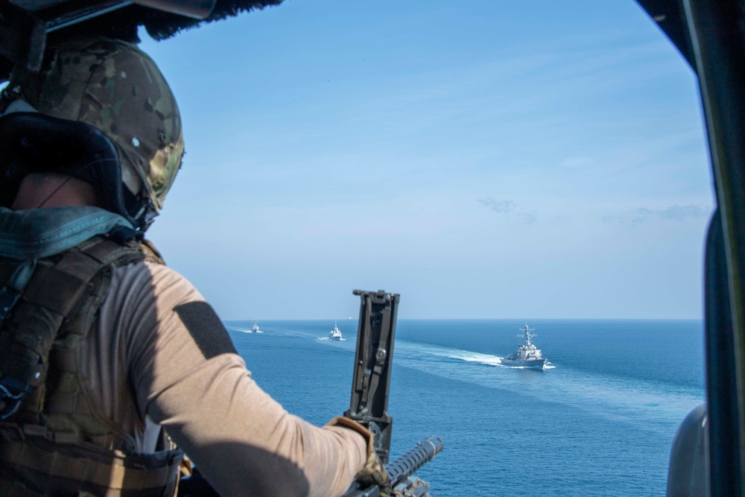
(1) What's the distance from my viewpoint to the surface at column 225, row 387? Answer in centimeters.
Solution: Around 101.2 cm
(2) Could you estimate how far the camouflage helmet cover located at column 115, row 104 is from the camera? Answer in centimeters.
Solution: Around 115.6 cm
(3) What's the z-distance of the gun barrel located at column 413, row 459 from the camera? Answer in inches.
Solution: Around 88.7 in
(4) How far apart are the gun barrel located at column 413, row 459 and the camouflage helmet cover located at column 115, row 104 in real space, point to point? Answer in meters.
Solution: Around 1.429 m
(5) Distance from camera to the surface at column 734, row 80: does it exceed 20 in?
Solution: Yes
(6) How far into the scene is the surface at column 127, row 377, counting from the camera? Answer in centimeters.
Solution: Around 104.8 cm
